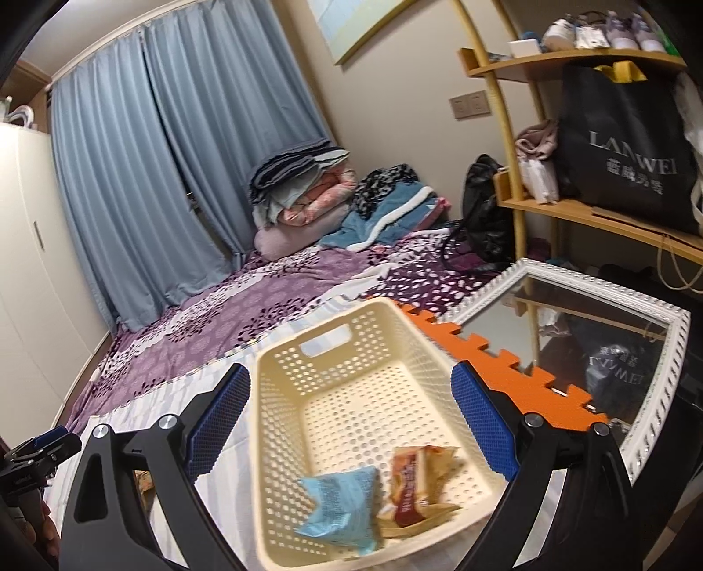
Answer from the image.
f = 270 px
**Question:** Assess if the orange foam mat located at (505, 374) is at a larger distance from the camera than the spot at pixel (279, 442).
**Answer:** Yep

**Question:** Distance of the spot at pixel (230, 165) from the lens in mm? No need to be exact. Reply in plain English.
**Answer:** Around 1429 millimeters.

**Question:** how far away is the red-brown packet from the camera in this shot
Use mm. No need to be exact. Reply in plain English.
**Answer:** Depth: 183 millimeters.

